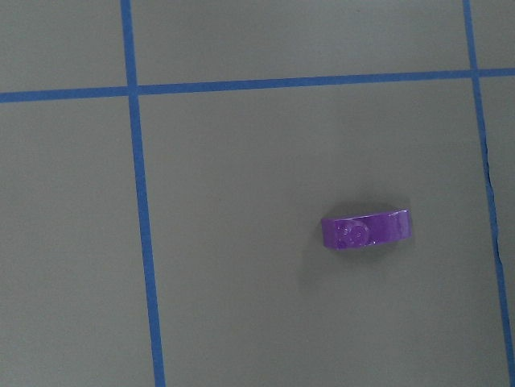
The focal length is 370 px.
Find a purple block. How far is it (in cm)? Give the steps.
Pixel: (383, 227)
Edges: (323, 235), (409, 225)
Apparent size = √((409 − 323)² + (235 − 225)²) = 87 px
Physical size ≈ 9.2 cm
Distance = focal length × physical size / apparent size = 370 × 9.2 / 87 = 39.1 cm
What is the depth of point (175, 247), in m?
0.38
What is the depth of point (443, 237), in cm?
43.3
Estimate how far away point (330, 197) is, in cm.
41.3
